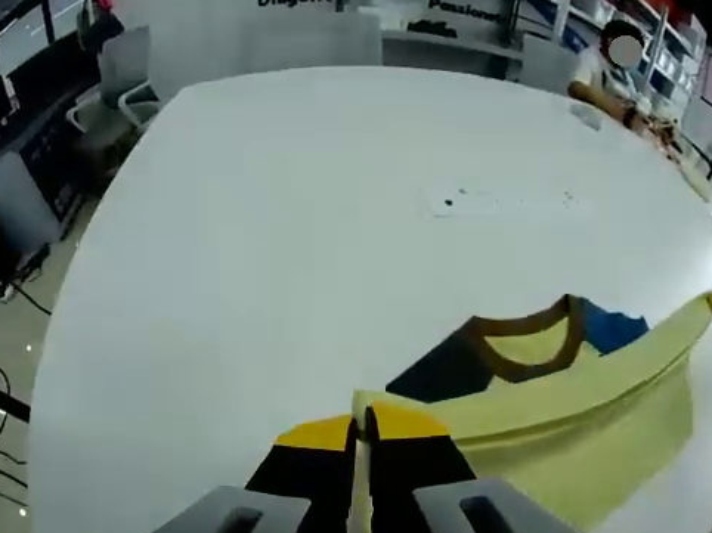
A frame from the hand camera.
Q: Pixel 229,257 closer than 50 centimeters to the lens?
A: yes
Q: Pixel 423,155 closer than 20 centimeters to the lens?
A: no
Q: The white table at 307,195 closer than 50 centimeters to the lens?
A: yes
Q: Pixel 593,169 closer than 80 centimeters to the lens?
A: yes
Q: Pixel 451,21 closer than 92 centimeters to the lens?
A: no
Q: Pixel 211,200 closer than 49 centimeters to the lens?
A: yes
